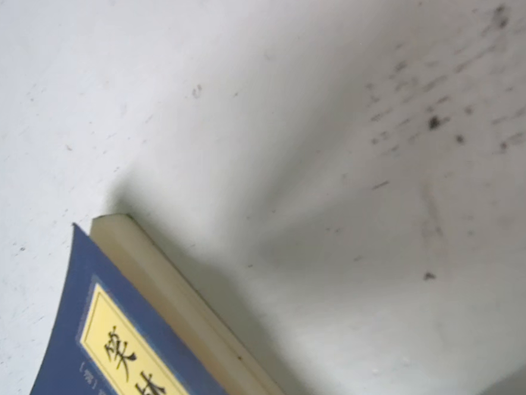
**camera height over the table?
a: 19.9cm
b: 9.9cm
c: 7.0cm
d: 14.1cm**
b

